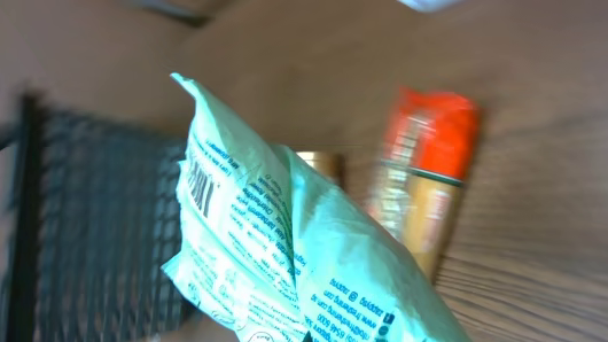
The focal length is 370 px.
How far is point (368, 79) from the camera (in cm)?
39.8
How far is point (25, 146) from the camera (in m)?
0.47
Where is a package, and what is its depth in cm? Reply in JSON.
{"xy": [429, 142], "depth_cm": 28.0}
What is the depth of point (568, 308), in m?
0.24
